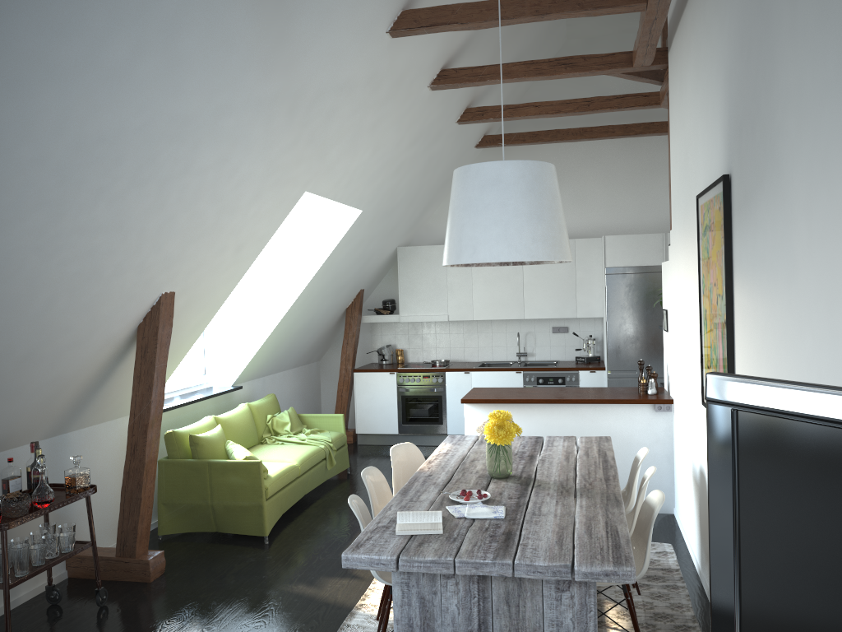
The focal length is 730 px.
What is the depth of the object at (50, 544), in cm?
407.9
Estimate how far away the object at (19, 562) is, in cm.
382.0
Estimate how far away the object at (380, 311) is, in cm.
914.8
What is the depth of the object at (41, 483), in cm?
397.0
